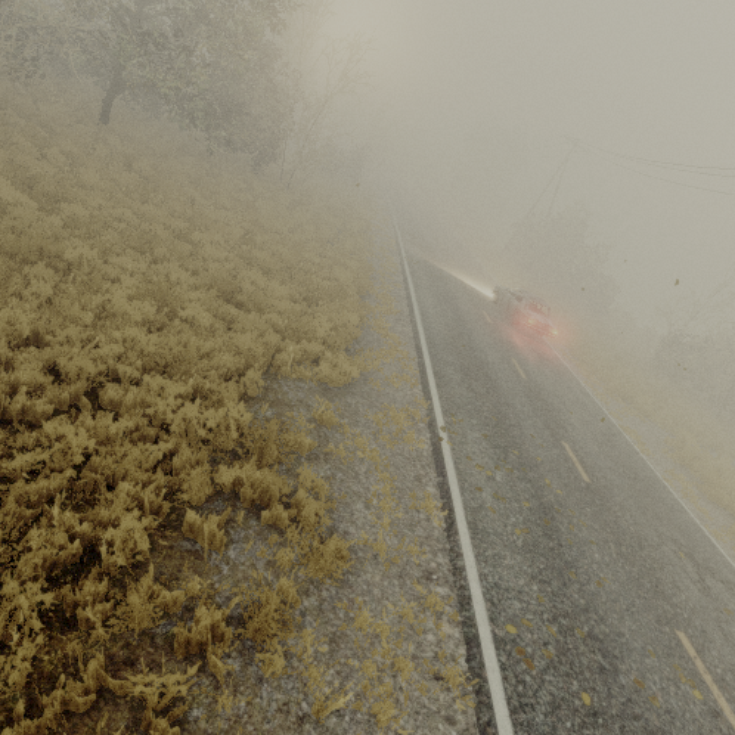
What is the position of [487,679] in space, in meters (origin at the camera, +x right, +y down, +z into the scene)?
(1.34, 3.45, 5.48)

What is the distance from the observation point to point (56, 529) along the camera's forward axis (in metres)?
4.67

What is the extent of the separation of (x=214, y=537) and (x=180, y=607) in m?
0.80

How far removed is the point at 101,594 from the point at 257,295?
7.30 metres

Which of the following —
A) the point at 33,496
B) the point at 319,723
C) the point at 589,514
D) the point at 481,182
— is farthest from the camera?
the point at 481,182

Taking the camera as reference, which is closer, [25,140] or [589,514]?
[589,514]

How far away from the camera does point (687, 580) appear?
904cm

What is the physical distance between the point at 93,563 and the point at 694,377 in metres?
32.9

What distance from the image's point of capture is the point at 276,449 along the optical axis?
698 centimetres

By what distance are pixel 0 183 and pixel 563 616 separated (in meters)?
13.2

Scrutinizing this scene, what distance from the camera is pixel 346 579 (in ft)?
19.4

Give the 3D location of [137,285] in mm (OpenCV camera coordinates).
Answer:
(-4588, -1660, 9312)

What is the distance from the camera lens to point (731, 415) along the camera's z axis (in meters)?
25.8

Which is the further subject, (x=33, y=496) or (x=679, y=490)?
(x=679, y=490)

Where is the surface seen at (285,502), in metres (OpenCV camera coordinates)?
(-1.11, 1.81, 6.51)

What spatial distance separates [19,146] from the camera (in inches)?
499

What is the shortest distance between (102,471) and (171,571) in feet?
4.75

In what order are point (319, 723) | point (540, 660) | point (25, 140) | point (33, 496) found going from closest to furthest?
point (319, 723), point (33, 496), point (540, 660), point (25, 140)

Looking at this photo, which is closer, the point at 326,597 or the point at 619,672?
the point at 326,597

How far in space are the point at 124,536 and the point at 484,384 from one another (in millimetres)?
10206

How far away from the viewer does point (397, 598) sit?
603cm
